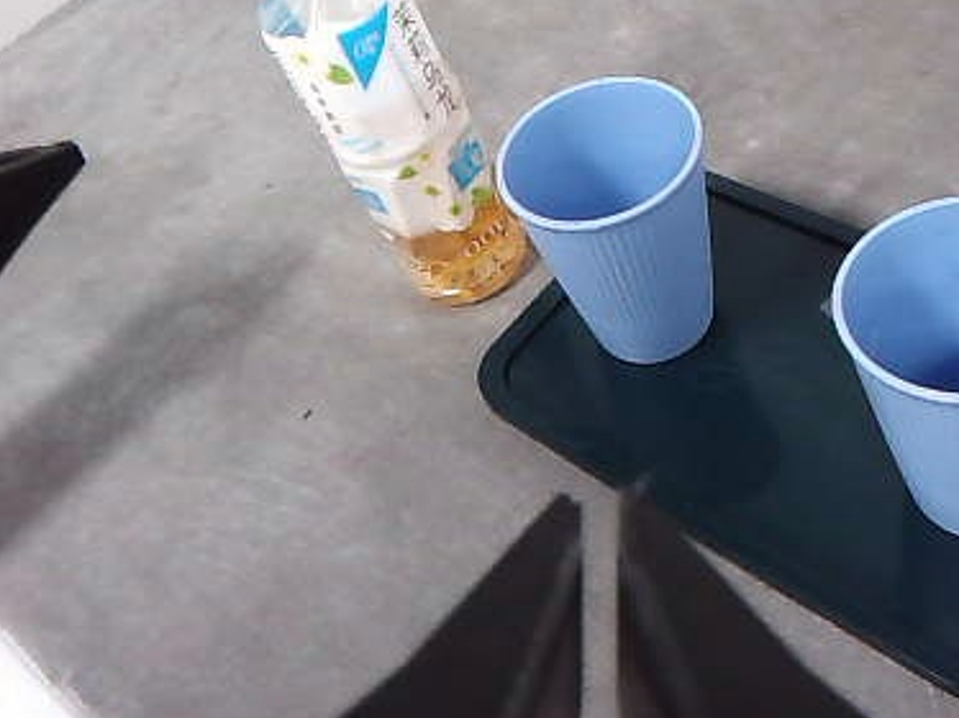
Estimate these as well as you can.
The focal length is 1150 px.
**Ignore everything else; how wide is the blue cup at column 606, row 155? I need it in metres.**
approximately 0.072 m

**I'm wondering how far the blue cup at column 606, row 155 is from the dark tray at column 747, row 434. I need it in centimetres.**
approximately 12.9 cm

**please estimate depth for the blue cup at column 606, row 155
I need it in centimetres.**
approximately 48.5 cm

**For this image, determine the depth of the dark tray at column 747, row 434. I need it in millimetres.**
approximately 465 mm

